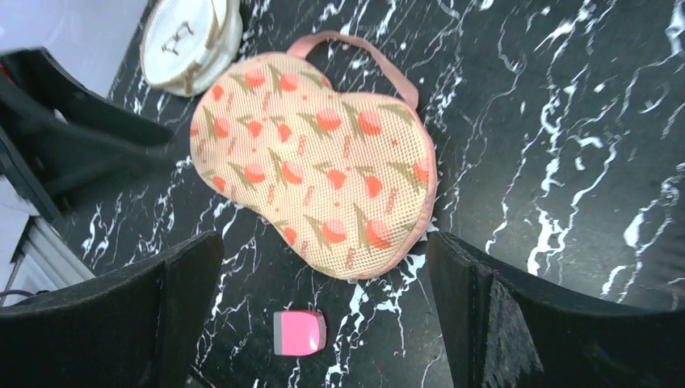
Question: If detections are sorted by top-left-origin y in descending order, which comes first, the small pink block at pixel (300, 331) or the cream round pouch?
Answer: The small pink block.

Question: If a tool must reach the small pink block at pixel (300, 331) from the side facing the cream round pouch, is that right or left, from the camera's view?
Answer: Left.

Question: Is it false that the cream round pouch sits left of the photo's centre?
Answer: No.

